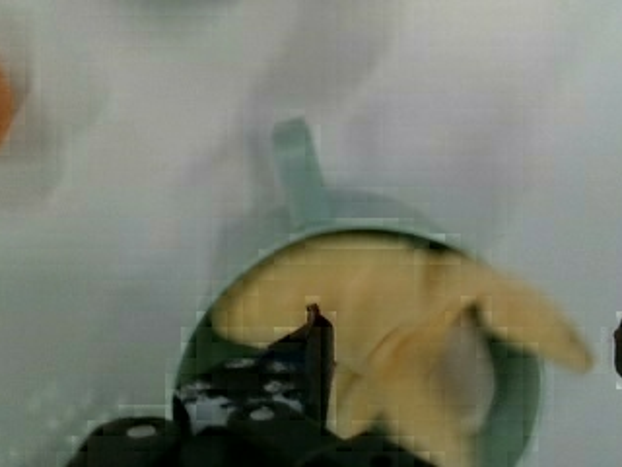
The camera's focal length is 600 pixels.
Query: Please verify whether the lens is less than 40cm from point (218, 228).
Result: Yes.
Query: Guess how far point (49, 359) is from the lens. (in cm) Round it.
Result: 28cm from the camera.
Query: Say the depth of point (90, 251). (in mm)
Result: Maybe 282mm.
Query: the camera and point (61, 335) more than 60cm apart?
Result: No.
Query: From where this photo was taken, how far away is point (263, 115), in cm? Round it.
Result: Around 28cm.
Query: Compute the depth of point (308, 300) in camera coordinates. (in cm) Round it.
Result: Roughly 23cm from the viewpoint.
